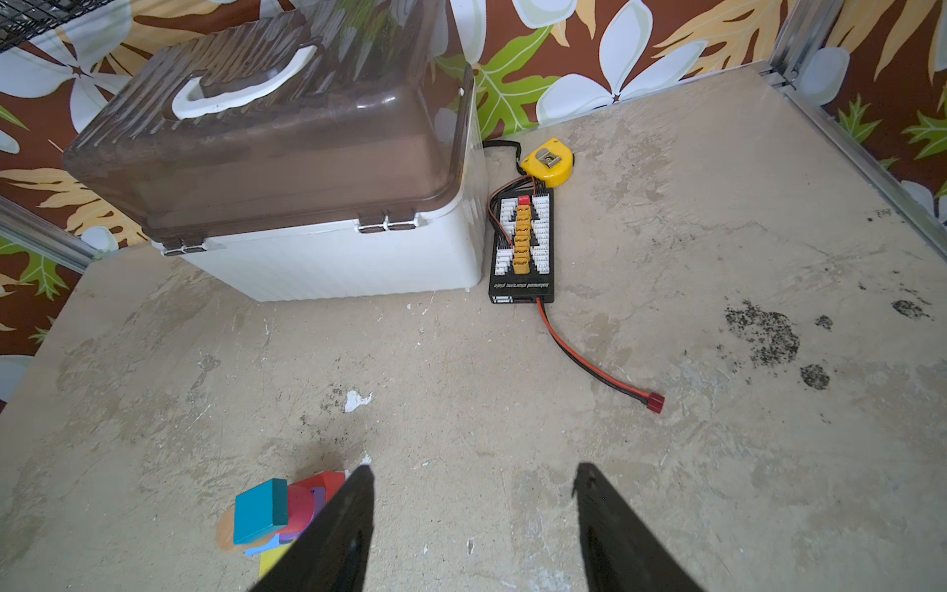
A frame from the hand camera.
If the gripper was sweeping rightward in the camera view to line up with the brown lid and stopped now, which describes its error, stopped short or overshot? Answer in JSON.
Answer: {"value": "overshot"}
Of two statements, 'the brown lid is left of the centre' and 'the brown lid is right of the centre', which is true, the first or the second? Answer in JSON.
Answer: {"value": "the first"}
